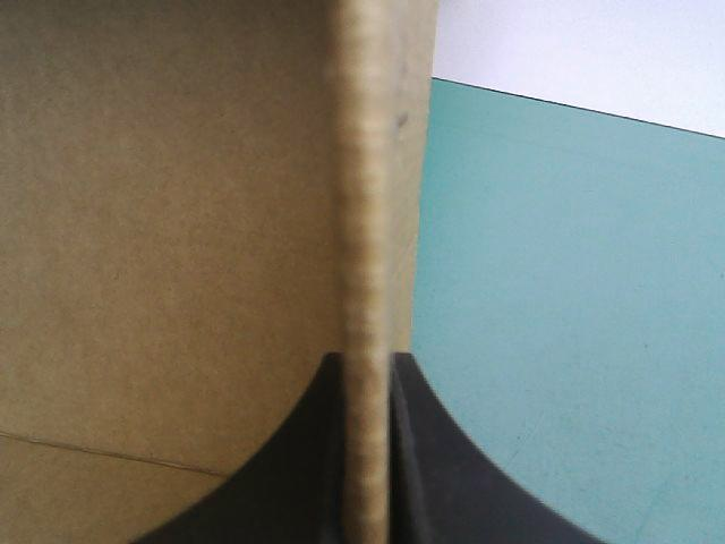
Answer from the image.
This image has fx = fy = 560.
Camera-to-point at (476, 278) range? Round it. 0.45 m.
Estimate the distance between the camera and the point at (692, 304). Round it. Somewhere near 0.43 m.
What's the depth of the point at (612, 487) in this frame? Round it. Its depth is about 0.37 m.
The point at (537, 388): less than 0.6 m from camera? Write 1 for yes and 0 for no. 1
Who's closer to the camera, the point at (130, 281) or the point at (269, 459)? Closer: the point at (269, 459)
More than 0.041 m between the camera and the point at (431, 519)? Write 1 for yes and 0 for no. 1
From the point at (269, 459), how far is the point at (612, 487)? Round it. Somewhere around 0.36 m.
